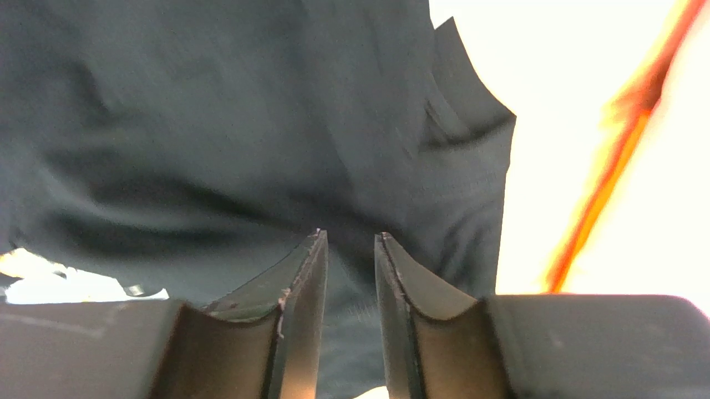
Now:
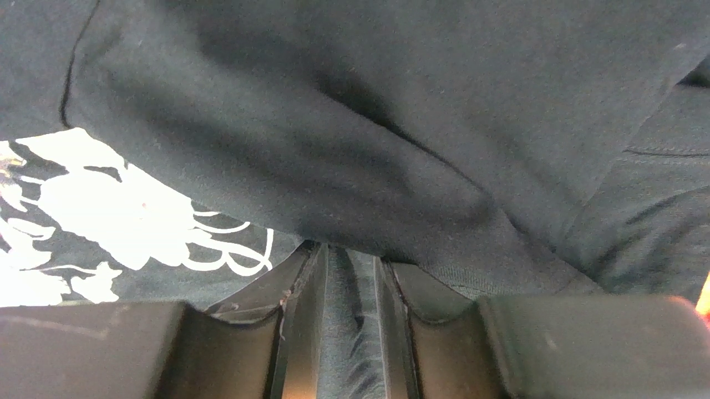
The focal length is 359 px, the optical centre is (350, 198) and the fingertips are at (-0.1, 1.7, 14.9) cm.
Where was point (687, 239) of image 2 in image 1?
[482, 243]
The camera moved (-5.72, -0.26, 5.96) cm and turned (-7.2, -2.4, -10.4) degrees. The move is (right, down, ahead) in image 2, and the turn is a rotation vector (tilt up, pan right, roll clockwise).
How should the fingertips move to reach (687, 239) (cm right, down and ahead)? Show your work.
In image 1: (482, 243)
Lens distortion: small
Corrected for the turn = (482, 243) rotated by (7.2, 2.4, 10.4) degrees = (491, 223)
Disparity in x = 491 - 687 = -196 px
Pixels from centre = 491 - 350 = 141 px
Depth = (focal length * move right - pixels from centre * move ahead) / disparity = (359 * (-5.72) - 141 * 5.96) / (-196) = (-2053.48 - 840.36) / (-196) = -2893.84 / (-196) = 14.8 cm
Right of the camera ≈ 14.1 cm
Down from the camera ≈ 1.7 cm
Offset = (right, down, depth) - fingertips = (14.1, 1.7, 14.8) - (-0.1, 1.7, 14.9) = (14.2, 0.0, -0.1) cm
Between the fingers? no
